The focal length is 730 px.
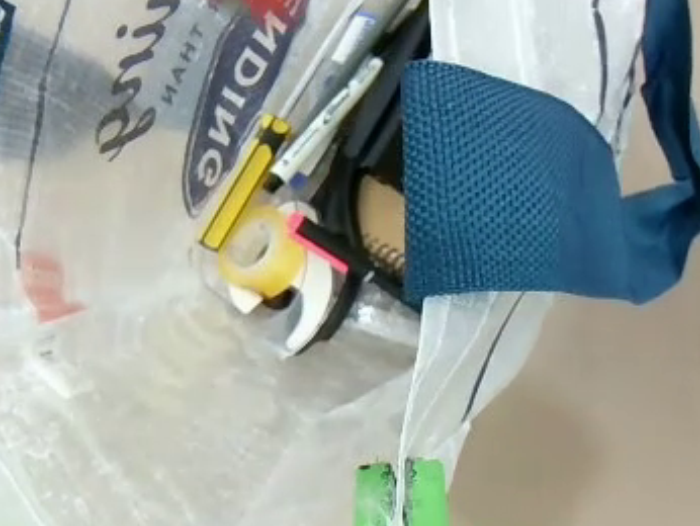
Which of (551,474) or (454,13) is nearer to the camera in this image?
(454,13)

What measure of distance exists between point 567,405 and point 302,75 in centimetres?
23.0

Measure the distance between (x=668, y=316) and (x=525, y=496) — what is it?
128mm

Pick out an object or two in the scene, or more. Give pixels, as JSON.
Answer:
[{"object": "dark blue handle", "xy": [512, 183]}]

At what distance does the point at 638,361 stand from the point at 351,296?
0.161 meters

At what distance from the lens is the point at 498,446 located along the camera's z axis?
1.256 feet

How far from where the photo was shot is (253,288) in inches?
14.92

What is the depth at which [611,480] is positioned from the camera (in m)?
0.370

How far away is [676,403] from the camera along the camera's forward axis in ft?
1.213

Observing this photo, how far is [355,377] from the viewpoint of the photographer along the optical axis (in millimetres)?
378

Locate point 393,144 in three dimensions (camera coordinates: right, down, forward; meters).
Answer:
(0.022, -0.062, 0.377)

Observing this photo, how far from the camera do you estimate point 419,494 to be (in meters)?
0.132

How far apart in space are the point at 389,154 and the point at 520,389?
0.471 ft

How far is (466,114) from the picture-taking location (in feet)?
0.448

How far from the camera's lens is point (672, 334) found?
37.6 cm

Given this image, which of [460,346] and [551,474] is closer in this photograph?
[460,346]

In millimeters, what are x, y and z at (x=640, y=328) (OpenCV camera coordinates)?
(159, 34, 379)
